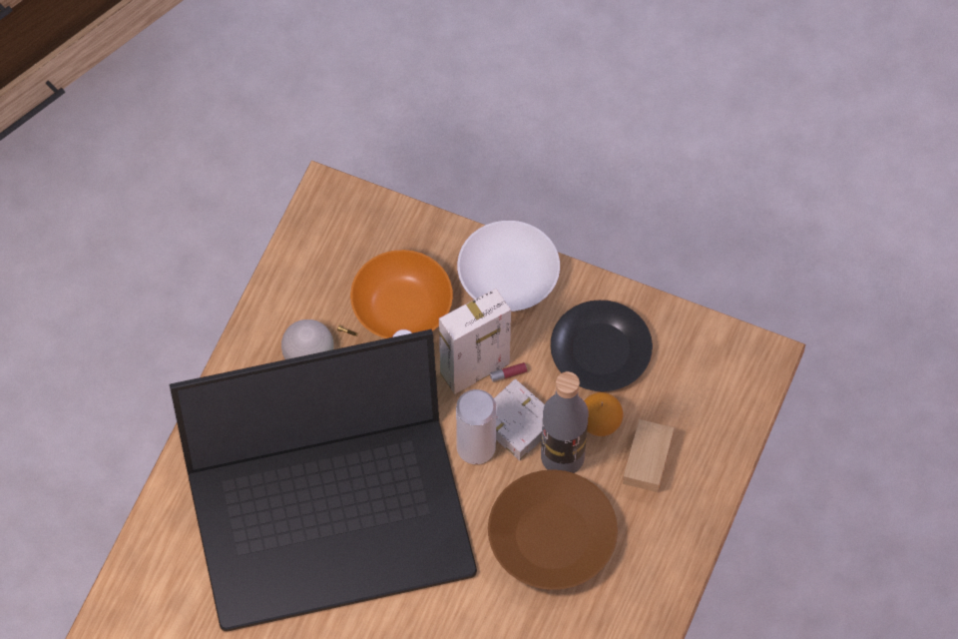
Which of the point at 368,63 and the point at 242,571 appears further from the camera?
the point at 368,63

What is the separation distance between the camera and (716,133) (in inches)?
206.79

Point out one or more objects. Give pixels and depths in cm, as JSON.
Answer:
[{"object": "box", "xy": [475, 340], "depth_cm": 410.0}, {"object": "bottle", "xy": [564, 426], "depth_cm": 402.3}]

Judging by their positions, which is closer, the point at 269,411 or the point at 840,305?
the point at 269,411

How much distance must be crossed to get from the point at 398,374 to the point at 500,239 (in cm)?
33.3

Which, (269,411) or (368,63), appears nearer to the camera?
(269,411)

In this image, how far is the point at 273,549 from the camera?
4092 millimetres

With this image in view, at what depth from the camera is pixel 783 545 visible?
193.26 inches

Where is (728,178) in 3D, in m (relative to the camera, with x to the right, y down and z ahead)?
(0.425, -0.240, 5.213)

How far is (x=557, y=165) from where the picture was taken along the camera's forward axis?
522.3cm

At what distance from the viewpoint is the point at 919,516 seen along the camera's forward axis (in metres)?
4.932

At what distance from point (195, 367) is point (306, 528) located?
993 millimetres

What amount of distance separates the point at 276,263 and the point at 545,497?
51.9 cm

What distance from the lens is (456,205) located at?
5188 mm

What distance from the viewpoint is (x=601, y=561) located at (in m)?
4.076

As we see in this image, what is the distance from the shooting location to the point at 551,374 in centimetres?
422.3

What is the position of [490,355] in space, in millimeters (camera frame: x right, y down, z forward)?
(16, 50, 4169)

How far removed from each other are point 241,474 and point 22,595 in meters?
0.862
